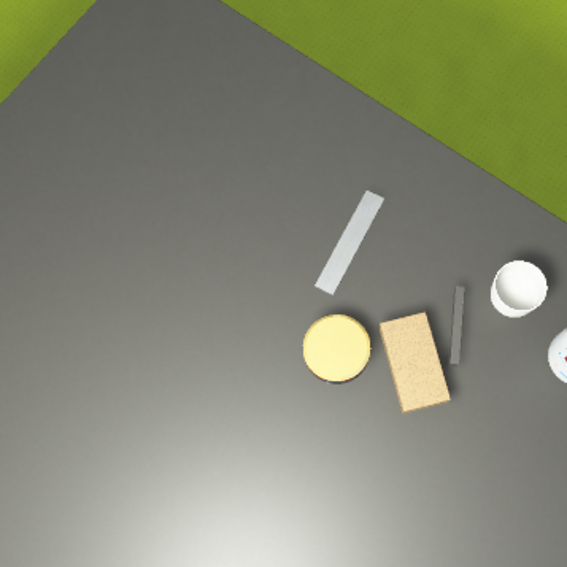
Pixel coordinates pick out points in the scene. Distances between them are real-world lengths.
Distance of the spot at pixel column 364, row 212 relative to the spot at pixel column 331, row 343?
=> 194mm
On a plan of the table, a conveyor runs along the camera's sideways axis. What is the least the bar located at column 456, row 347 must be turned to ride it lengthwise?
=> 83°
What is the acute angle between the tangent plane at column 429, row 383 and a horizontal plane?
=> 0°
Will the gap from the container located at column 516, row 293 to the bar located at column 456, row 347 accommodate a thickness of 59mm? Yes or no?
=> no
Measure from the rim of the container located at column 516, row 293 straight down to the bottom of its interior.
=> 35mm
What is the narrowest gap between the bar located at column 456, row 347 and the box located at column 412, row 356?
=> 14mm
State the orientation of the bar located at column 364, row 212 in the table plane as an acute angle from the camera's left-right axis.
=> 62°
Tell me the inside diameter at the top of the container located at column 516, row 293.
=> 64mm
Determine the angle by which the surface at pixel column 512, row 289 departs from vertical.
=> 90°
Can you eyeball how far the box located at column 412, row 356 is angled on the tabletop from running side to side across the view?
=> 77°
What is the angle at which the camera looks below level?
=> 73°
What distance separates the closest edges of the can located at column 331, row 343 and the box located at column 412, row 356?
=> 18mm
